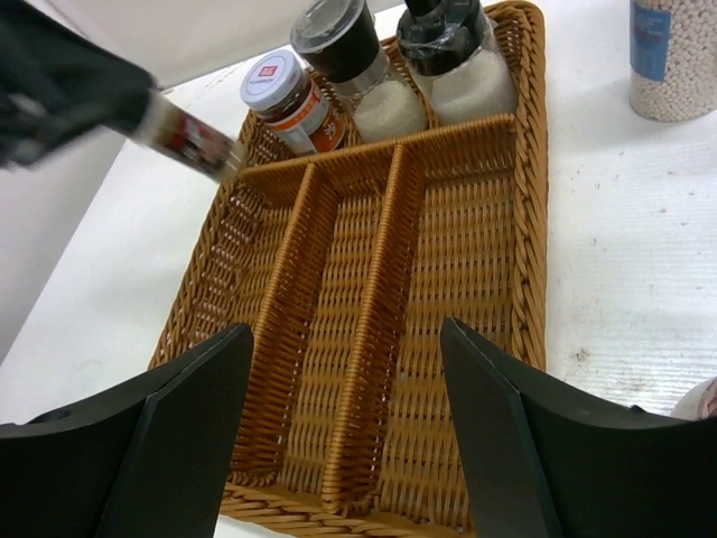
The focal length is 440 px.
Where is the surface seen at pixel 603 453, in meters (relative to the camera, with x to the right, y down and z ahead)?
(0.027, 0.020, 0.048)

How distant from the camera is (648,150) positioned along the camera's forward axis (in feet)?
0.99

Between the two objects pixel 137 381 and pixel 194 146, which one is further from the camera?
pixel 194 146

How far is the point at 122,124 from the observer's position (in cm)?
29.2

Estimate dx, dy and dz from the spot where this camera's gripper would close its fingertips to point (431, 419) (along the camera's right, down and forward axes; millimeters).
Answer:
(50, 74, 131)

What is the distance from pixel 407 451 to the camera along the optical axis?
0.28m

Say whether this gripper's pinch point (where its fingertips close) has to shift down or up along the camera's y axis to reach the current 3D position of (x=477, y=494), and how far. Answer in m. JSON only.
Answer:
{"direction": "down", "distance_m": 0.034}

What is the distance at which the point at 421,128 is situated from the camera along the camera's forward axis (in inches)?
15.40

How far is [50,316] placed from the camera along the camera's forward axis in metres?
0.60

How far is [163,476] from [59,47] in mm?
273

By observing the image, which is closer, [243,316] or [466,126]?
[466,126]

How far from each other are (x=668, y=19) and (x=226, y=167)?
310mm

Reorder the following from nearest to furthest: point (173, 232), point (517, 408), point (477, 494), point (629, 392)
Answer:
point (517, 408) → point (477, 494) → point (629, 392) → point (173, 232)

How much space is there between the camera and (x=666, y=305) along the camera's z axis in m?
0.25

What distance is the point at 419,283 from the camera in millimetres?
329

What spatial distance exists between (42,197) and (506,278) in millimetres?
753

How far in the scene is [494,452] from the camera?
89mm

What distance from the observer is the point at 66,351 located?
54.3 cm

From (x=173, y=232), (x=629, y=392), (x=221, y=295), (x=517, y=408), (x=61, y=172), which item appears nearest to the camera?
(x=517, y=408)

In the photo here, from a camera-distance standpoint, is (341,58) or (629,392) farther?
(341,58)

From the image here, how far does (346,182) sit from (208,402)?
30.4 centimetres

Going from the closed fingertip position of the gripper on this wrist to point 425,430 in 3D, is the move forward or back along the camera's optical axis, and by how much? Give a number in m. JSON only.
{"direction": "forward", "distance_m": 0.129}

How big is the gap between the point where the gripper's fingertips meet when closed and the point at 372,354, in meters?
0.14

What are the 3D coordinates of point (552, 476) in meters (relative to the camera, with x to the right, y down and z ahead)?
(0.027, 0.029, 0.062)

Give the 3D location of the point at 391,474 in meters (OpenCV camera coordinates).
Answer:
(0.019, 0.126, 0.275)

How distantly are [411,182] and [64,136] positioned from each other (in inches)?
9.11

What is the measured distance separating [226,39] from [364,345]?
0.63 metres
